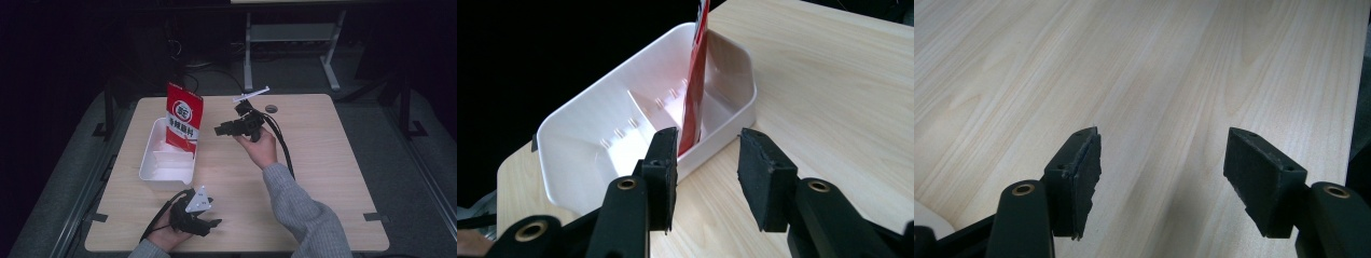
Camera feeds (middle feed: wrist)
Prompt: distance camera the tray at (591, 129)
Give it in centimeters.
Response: That's 32.1 cm.

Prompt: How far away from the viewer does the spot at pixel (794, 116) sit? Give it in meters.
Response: Approximately 0.275 m.

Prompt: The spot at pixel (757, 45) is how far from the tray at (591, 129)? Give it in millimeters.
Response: The distance is about 280 mm.

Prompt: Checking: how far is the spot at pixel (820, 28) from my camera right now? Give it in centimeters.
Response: Roughly 34.2 cm from the viewpoint.

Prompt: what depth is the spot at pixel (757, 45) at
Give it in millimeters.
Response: It's 368 mm away.

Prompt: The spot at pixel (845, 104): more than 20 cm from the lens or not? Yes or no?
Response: Yes

